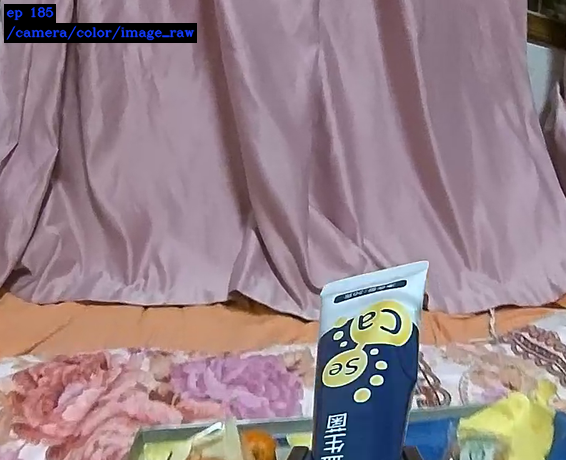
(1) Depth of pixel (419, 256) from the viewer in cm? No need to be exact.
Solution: 89 cm
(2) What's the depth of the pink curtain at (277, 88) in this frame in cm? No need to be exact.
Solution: 83 cm
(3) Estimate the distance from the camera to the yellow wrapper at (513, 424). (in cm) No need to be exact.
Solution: 41 cm
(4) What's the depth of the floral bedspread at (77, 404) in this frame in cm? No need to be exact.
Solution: 45 cm
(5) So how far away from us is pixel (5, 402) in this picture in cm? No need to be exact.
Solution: 41 cm
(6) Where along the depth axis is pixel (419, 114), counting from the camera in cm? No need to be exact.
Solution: 90 cm
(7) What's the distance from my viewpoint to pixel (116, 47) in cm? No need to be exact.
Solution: 85 cm
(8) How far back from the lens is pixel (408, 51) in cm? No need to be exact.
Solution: 89 cm
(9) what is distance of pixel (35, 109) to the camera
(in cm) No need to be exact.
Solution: 85 cm
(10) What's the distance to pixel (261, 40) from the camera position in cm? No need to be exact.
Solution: 82 cm
